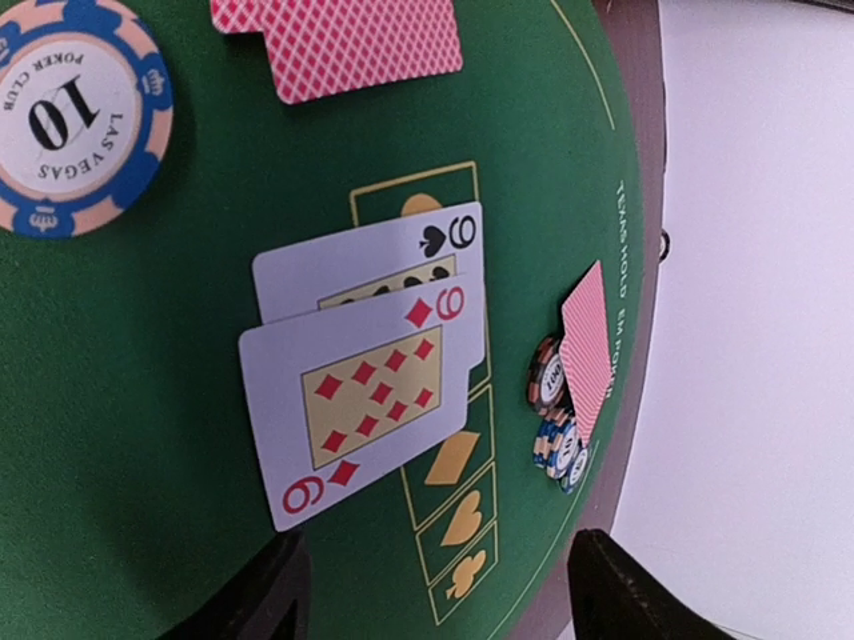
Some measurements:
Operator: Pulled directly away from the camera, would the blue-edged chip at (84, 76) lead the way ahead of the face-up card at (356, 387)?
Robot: No.
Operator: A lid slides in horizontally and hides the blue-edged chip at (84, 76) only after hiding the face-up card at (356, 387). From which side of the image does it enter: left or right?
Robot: Right.
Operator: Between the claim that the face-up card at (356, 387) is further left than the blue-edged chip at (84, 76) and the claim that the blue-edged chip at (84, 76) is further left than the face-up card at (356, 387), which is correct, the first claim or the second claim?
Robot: The second claim.
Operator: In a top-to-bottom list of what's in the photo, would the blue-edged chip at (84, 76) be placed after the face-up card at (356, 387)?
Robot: No.
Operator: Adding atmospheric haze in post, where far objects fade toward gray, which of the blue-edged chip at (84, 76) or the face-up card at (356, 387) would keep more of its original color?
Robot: The blue-edged chip.
